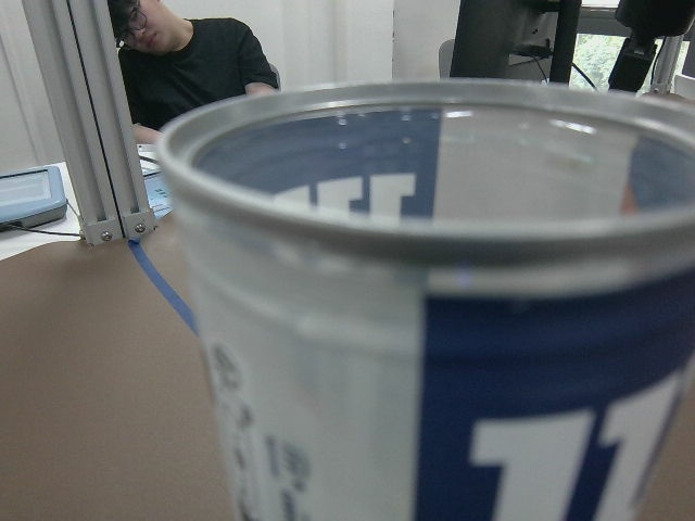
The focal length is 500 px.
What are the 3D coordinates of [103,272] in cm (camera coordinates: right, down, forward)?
(-22.1, 0.9, 45.8)

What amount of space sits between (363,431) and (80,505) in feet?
0.704

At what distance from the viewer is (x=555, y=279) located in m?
0.089

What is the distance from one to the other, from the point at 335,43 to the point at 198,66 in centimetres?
113.7

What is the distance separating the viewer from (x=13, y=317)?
15.69 inches

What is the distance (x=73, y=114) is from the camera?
0.447 m

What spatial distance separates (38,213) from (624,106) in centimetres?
83.3

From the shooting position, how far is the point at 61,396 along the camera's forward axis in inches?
12.67

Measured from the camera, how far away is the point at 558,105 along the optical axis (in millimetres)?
238

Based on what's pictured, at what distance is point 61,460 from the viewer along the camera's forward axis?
27.8cm

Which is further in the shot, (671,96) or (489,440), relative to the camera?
(671,96)

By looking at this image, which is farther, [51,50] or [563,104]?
[51,50]

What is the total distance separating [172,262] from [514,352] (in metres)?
0.429

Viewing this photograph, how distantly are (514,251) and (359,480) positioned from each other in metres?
0.069

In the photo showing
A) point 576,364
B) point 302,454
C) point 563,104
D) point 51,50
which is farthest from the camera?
point 51,50

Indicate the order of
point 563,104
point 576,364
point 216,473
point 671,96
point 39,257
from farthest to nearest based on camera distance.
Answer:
1. point 671,96
2. point 39,257
3. point 216,473
4. point 563,104
5. point 576,364

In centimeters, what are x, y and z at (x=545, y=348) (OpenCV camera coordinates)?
(3.6, 1.6, 9.1)

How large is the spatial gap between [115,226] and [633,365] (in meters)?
0.493

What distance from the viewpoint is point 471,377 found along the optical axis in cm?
10.9

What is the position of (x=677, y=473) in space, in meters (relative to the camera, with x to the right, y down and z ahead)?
(0.175, 0.113, 0.266)

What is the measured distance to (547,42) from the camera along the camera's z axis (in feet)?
3.630

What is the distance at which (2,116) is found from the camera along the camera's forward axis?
2.004 meters

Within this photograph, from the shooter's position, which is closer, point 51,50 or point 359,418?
point 359,418
